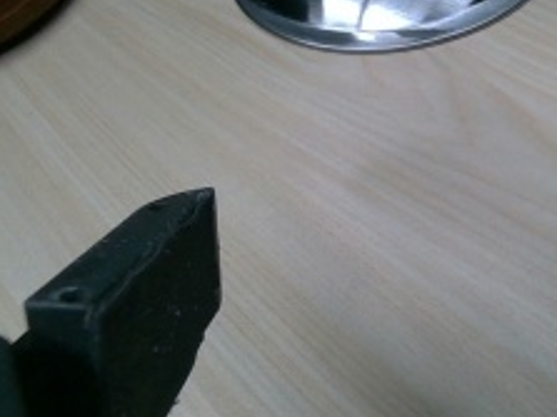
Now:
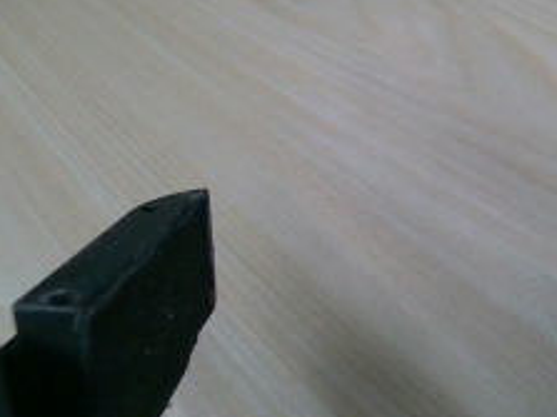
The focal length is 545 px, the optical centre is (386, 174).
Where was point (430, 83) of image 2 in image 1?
[432, 138]
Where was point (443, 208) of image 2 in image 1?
[445, 253]
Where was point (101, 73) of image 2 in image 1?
[130, 127]
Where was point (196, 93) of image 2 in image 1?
[218, 146]
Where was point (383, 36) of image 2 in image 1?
[389, 93]
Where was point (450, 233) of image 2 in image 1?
[452, 276]
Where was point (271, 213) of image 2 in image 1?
[288, 258]
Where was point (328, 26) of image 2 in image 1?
[338, 84]
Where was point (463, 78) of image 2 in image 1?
[462, 133]
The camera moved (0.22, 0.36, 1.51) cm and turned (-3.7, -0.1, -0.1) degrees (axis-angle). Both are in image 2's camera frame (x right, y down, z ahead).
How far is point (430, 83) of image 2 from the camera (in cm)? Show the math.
In image 1: (432, 138)
Lens distortion: small
With the camera's turn undone = (432, 138) rotated by (3.7, 0.1, 0.1) degrees = (433, 103)
Shift in y = 103 - 83 = 20 px
Pixels from centre = 103 - 174 = -71 px
Depth = (focal length * move down - pixels from centre * move ahead) / shift = (545 * 0.36 - (-71) * 1.51) / 20 = (196.2 - (-107.21)) / 20 = 303.41 / 20 = 15.2 cm
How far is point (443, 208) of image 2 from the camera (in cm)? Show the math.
In image 1: (445, 253)
Lens distortion: small
With the camera's turn undone = (445, 253) rotated by (3.7, 0.1, 0.1) degrees = (445, 217)
Shift in y = 217 - 208 = 9 px, too small to triangulate
Estimated depth ~ 13.7 cm
